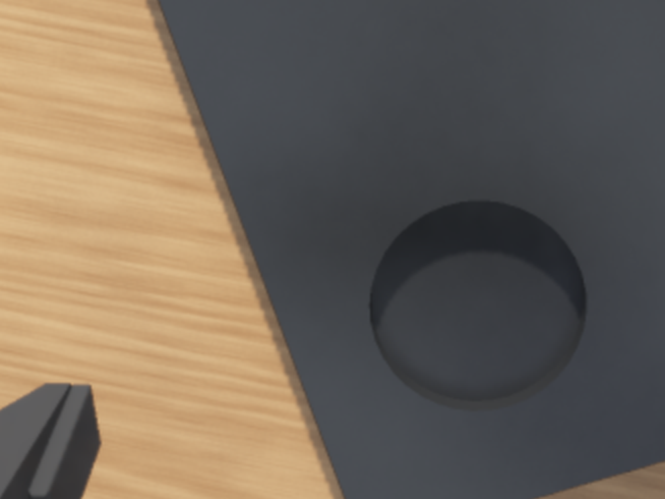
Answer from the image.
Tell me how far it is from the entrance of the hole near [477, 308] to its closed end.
7 mm
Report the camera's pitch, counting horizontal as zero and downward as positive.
78 deg
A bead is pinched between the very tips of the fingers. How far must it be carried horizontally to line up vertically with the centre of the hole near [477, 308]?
17 mm
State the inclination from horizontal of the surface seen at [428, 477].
0 deg
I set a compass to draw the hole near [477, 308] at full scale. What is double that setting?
45 mm
